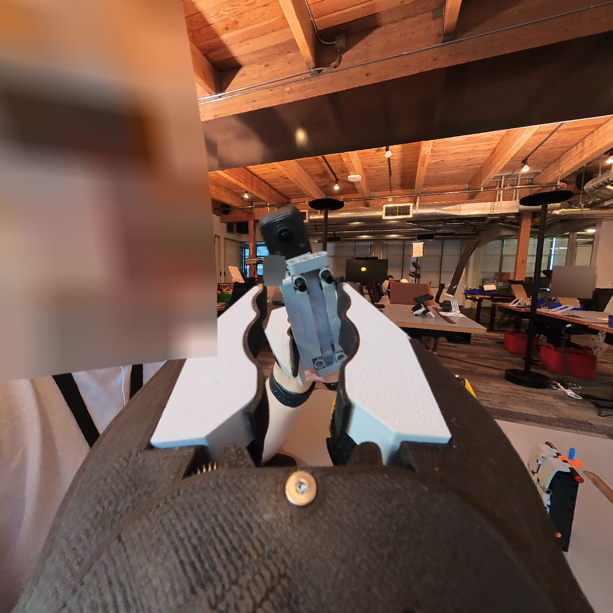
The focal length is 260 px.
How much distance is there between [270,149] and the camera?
301.6 cm

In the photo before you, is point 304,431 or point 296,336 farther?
point 304,431

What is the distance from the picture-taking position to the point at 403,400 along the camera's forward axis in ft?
0.235

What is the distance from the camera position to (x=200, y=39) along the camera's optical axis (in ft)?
8.882

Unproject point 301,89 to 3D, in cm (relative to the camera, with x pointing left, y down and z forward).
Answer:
(5.0, -234.6, 282.6)

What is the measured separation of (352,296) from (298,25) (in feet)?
10.388

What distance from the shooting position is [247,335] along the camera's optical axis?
0.096m

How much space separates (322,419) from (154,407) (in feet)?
2.087

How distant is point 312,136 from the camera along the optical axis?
281.5cm

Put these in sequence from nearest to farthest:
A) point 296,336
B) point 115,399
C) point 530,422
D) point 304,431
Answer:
point 296,336, point 115,399, point 304,431, point 530,422

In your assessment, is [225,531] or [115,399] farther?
[115,399]

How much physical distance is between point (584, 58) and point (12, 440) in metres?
3.690

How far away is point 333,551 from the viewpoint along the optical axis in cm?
4.2

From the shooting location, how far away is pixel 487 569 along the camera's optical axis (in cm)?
4.1

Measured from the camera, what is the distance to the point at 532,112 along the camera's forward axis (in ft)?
7.183

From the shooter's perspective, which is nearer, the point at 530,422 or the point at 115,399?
the point at 115,399

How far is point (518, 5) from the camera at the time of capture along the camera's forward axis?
216.7cm

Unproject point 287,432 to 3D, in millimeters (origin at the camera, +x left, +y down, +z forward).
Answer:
(32, 207, 426)

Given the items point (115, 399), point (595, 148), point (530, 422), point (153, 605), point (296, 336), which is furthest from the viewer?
point (595, 148)

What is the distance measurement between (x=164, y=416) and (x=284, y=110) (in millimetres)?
3595

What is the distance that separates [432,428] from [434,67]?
3425 mm

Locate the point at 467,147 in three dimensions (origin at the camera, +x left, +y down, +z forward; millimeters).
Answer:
(-2894, -2850, 4715)

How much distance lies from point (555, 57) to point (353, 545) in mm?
3528
